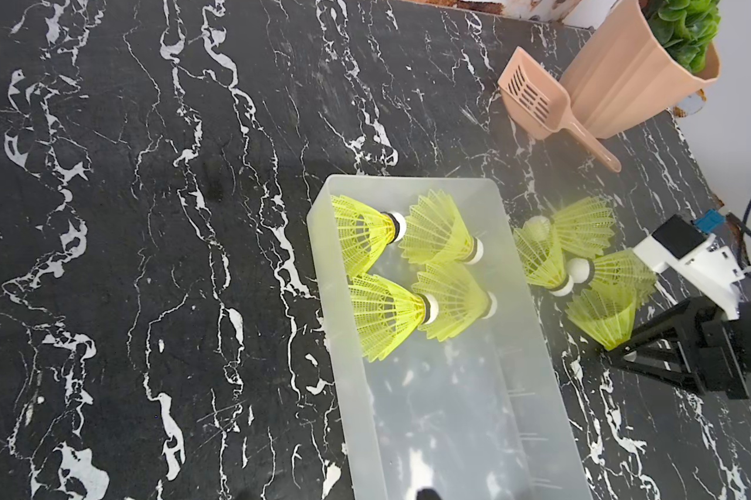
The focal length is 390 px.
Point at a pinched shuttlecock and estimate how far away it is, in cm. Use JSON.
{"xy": [436, 242], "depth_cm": 33.8}
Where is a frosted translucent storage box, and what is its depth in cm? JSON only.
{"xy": [452, 412], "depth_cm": 34.0}
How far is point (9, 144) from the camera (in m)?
0.279
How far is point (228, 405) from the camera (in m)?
0.280
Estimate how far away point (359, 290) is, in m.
0.304
